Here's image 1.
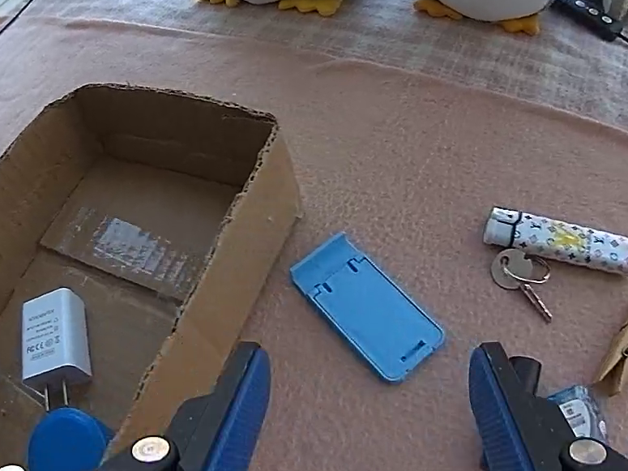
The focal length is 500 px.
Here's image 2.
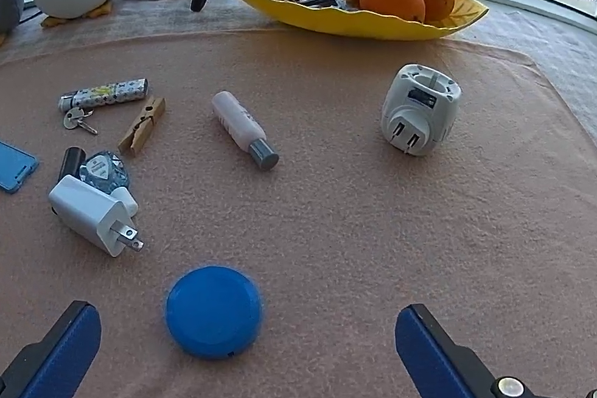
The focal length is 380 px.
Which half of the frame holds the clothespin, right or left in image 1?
right
